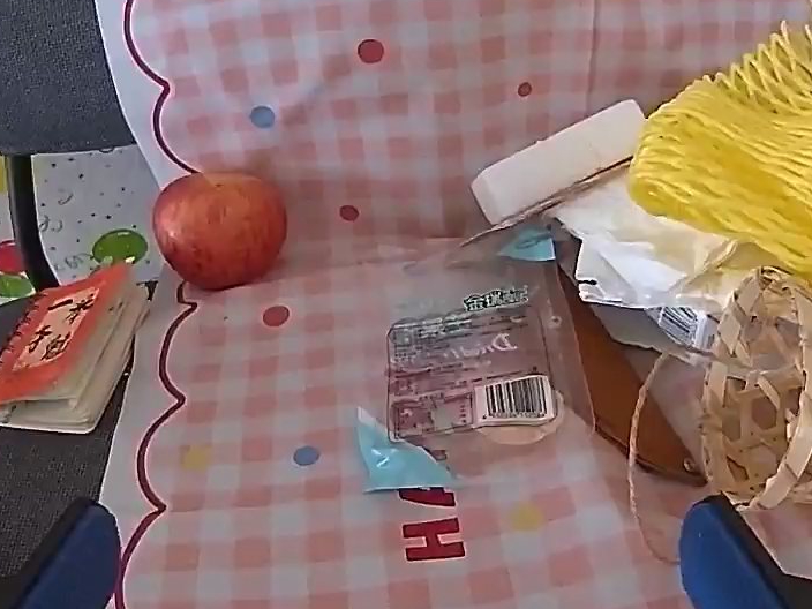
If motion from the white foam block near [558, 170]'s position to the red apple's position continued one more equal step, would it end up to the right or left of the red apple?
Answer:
Left
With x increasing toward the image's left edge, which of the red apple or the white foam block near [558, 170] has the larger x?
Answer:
The red apple
